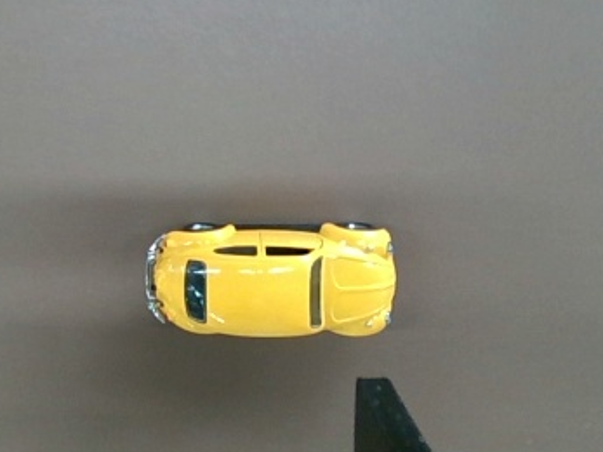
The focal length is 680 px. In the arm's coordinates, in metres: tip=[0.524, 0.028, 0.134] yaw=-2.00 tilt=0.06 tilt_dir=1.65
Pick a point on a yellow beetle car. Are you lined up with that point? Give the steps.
Yellow beetle car: pixel (244, 280)
Going straight down, the gripper lands at: (194, 246)
Error right in the picture: about 0.021 m
Error up in the picture: about -0.012 m
Picture right, in the arm's axes = (cos(yaw), sin(yaw)) = (cos(-2.00), sin(-2.00)) = (-0.416, -0.909)
Picture up, in the arm's axes = (-sin(yaw), cos(yaw)) = (0.909, -0.416)
Move = error right * picture right + error up * picture up = 0.021 * (-0.416, -0.909) + (-0.012) * (0.909, -0.416) = (-0.020, -0.014) m
Target = tip + move = (0.524, 0.028) + (-0.020, -0.014) = (0.504, 0.014) m
Distance to move = sqrt((-0.020)^2 + (-0.014)^2) = 0.024 m
Lined up (within 0.02 m)? 0.024 >= 0.02, so no
